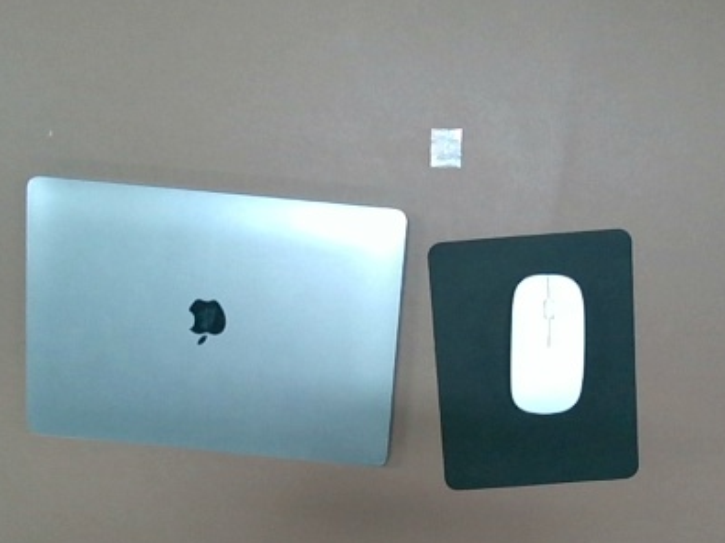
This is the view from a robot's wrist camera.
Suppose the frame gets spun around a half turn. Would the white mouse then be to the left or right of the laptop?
left
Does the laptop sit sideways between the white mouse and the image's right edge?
no
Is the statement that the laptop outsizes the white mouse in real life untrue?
no
